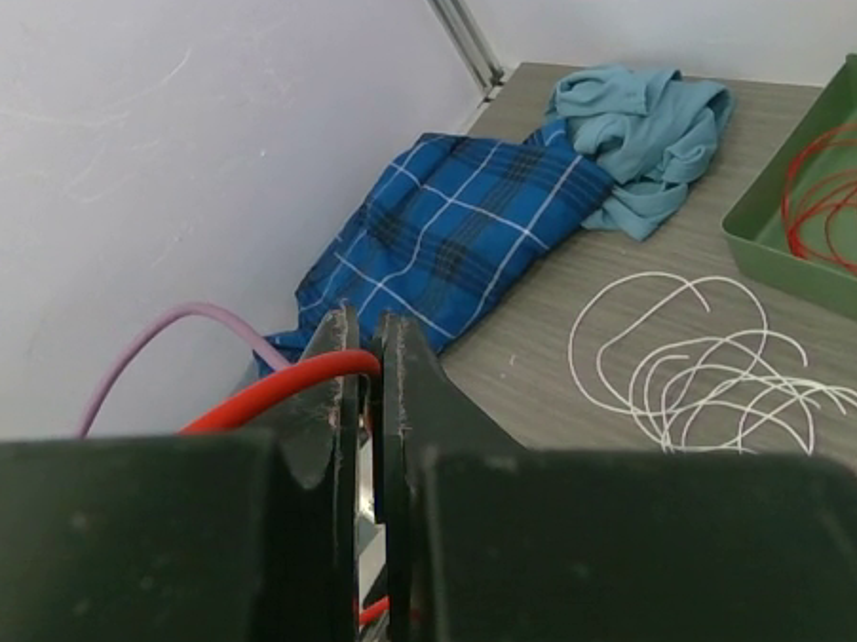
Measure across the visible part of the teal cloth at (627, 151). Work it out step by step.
Physical span ≈ 16.2 cm
Endpoints: (604, 228), (652, 68)
Apparent span = √((652 - 604)² + (228 - 68)²) = 167 px
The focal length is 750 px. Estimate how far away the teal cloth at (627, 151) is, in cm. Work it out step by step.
Depth = focal length × physical span / apparent span = 750 × 16.2 / 167 = 72.8 cm
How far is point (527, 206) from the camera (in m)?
0.704
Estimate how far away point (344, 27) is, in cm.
85.0
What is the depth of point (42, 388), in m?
0.731
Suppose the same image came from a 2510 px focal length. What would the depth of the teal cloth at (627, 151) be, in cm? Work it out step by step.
Depth = focal length × physical span / apparent span = 2510 × 16.2 / 167 = 243.5 cm
